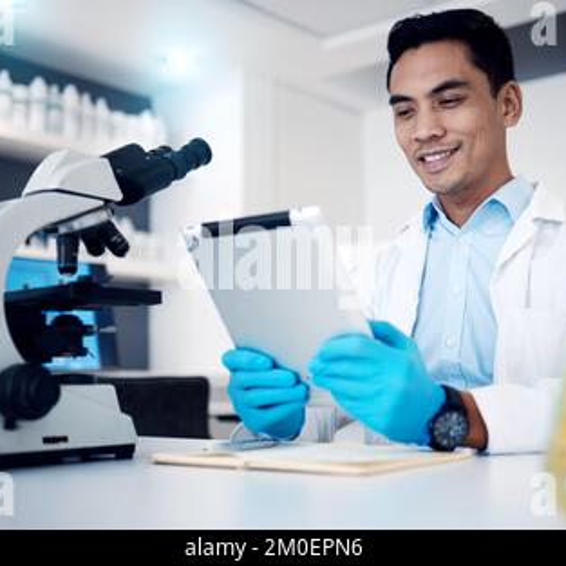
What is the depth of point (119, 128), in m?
3.98
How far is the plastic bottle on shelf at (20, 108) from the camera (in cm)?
361.3
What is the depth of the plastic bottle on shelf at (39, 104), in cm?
366.6
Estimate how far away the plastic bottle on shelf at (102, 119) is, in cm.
392.2
